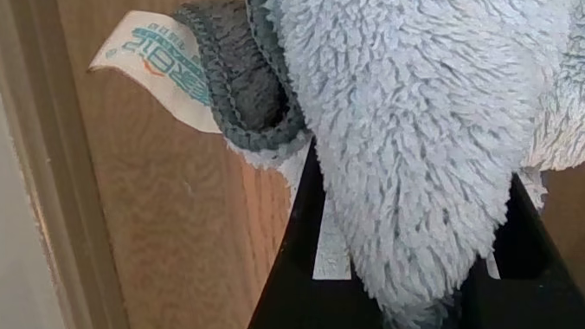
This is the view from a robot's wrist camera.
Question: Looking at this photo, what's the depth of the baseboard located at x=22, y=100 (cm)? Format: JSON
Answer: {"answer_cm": 43.9}

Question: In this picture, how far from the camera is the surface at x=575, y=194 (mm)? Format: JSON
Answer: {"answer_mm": 496}

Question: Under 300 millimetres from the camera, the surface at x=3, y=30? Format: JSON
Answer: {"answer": false}

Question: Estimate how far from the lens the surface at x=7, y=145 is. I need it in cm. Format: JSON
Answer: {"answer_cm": 44.1}

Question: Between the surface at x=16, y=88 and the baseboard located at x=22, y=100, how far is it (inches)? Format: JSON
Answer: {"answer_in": 0.4}

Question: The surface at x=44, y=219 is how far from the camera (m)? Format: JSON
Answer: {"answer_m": 0.478}

